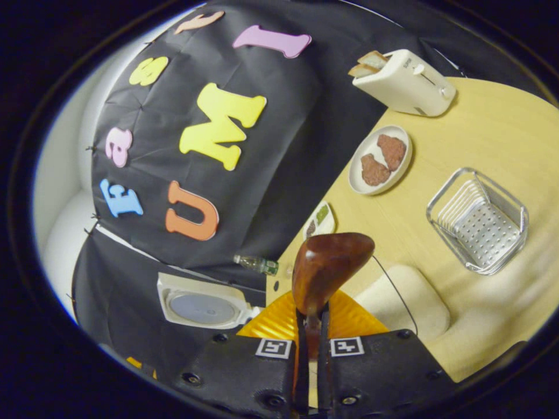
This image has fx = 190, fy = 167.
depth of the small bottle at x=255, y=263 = 638 mm
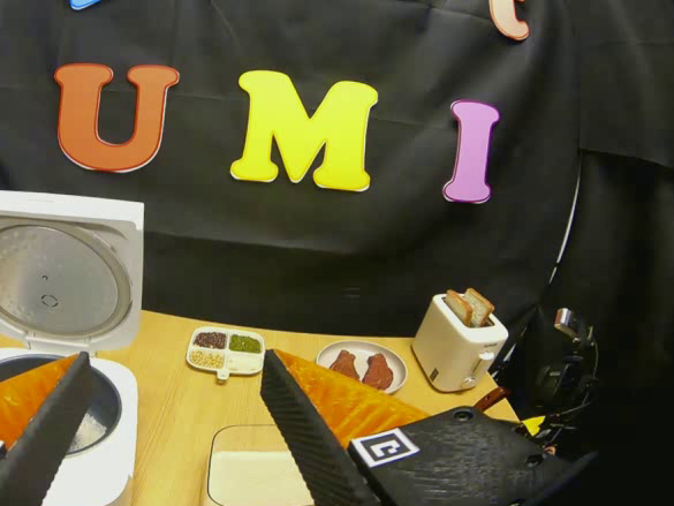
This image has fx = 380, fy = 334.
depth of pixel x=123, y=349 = 586 mm
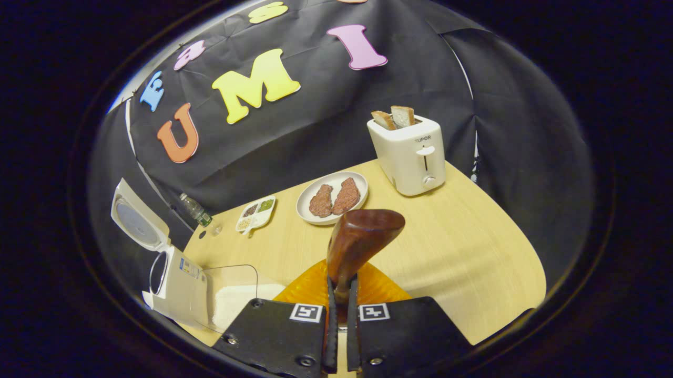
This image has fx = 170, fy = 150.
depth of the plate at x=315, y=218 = 416 mm
